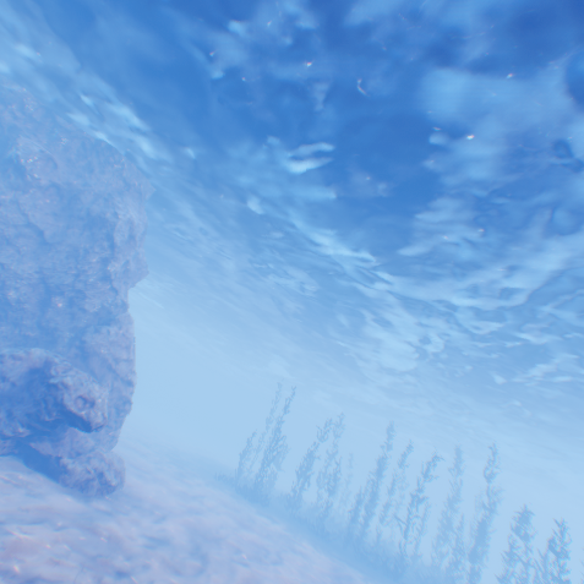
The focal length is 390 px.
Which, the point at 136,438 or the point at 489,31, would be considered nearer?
the point at 489,31

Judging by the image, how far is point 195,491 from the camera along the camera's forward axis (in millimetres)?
19034

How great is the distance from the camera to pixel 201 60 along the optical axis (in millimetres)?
11804

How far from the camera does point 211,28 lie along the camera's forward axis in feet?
35.1

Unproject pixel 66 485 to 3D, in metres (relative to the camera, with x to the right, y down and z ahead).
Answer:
(-6.74, 5.76, 11.27)

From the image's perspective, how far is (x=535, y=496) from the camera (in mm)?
63941

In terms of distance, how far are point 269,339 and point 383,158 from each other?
2981 centimetres

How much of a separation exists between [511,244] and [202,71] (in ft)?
39.0

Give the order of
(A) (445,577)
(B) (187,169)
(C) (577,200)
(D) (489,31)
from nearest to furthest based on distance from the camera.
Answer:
(D) (489,31)
(C) (577,200)
(B) (187,169)
(A) (445,577)

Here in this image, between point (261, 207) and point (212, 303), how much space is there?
2004 cm

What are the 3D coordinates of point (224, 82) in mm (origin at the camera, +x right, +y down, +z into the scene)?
(-2170, -6660, 12263)

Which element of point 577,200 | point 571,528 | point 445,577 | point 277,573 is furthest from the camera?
point 571,528

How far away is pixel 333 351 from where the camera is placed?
35.3m

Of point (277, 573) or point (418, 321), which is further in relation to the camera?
point (418, 321)

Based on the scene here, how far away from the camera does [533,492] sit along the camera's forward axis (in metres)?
61.6

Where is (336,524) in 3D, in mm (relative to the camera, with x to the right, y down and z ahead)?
(3047, 16592, 28428)

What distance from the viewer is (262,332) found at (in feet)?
128

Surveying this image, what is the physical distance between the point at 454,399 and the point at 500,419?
12.9 feet

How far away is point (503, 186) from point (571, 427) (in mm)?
24867

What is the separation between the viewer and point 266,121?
1314 cm

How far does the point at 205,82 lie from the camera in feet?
41.2

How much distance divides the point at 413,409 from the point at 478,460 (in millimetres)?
20573

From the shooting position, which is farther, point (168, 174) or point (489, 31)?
point (168, 174)
